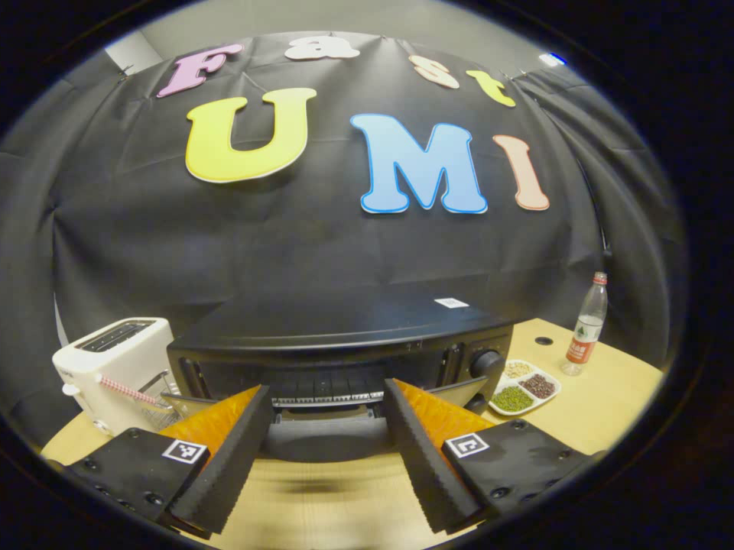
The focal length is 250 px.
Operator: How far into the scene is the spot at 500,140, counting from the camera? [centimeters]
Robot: Depth: 61.9 centimeters.
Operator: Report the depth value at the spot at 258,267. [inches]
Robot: 19.1 inches.
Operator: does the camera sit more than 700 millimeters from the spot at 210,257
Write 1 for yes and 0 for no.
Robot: 0
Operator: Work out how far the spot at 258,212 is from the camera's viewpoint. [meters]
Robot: 0.465 meters or so.
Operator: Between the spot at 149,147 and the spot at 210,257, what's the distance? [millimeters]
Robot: About 417 millimeters, straight-line.
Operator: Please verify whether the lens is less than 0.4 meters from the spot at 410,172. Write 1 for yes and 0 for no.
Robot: 0
